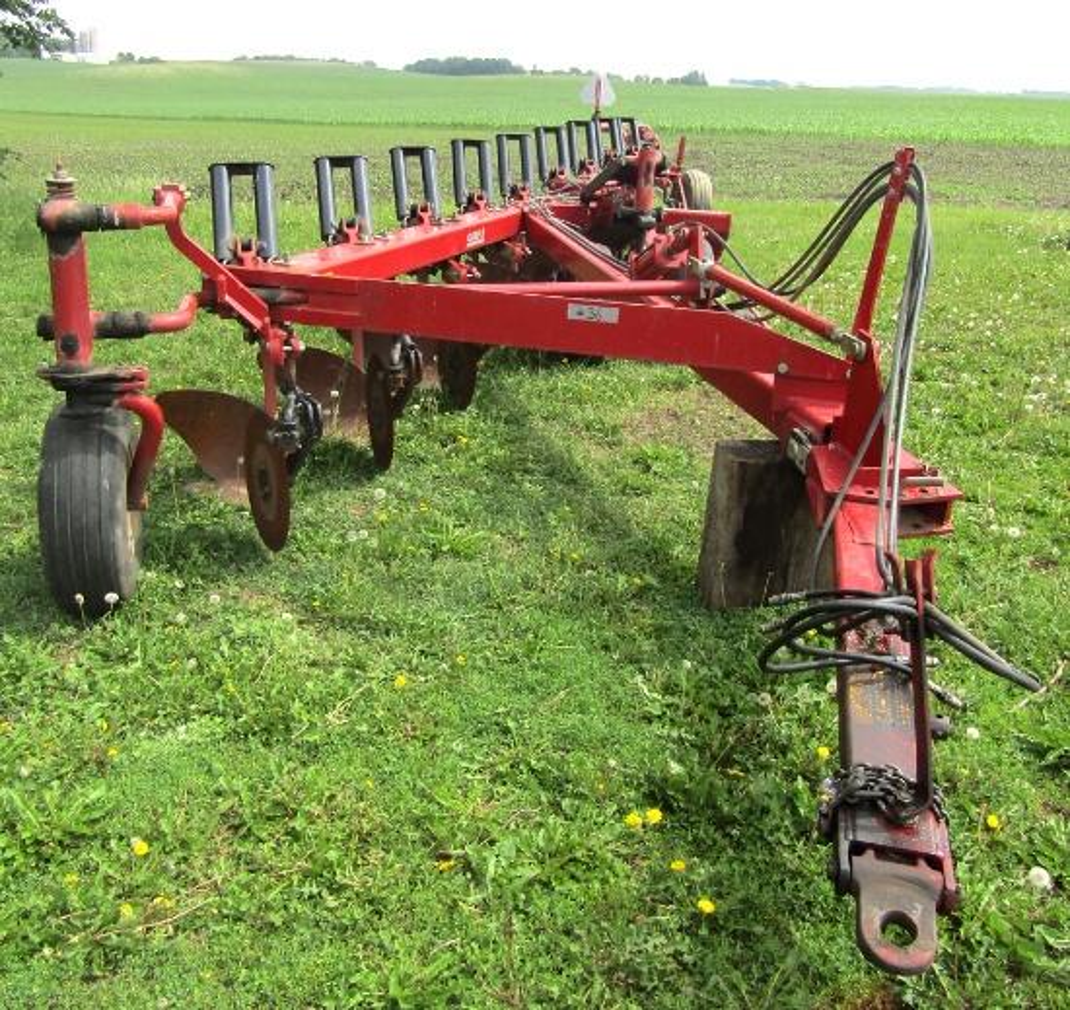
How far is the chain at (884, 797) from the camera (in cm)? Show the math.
Opposite edges: (816, 807), (943, 795)
Physical size ≈ 21.3 cm
Size in the image = √((943 - 816)² + (807 - 795)²) = 128 px
Focal length ≈ 1030 px
Distance = focal length · physical size / size in the image = 1030 · 21.3 / 128 = 171.4 cm
